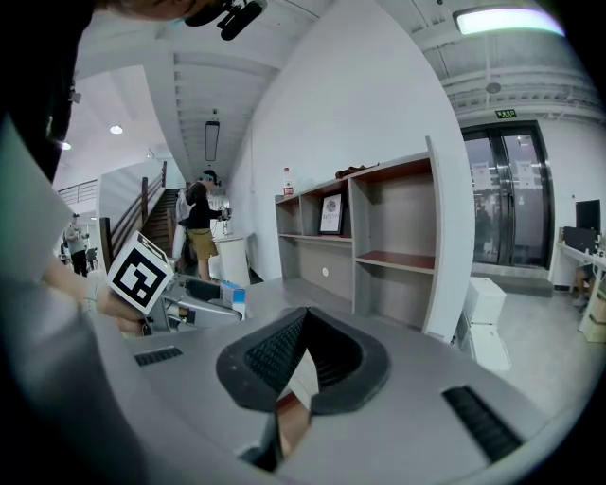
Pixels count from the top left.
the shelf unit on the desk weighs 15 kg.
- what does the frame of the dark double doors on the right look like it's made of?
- it looks like dark metal with glass panels.
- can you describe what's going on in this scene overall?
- it's a fisheye view of a bright indoor workspace with white walls, with a grey desk and an open shelf unit in the middle. a hand-held gripper shows at the bottom, and a cube with a black and white marker is on the left. a few people are standing in the background on the left, and there are dark glass doors on the right.
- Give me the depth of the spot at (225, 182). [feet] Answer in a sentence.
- The photo places the spot at (225, 182) at a depth of 12.6ft.
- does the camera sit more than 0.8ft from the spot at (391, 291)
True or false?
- True.
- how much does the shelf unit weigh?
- 15 kg
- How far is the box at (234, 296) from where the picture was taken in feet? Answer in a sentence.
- Seen from the camera, the box at (234, 296) lies at a depth of 0.7ft.
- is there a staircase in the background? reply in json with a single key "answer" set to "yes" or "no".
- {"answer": "yes"}
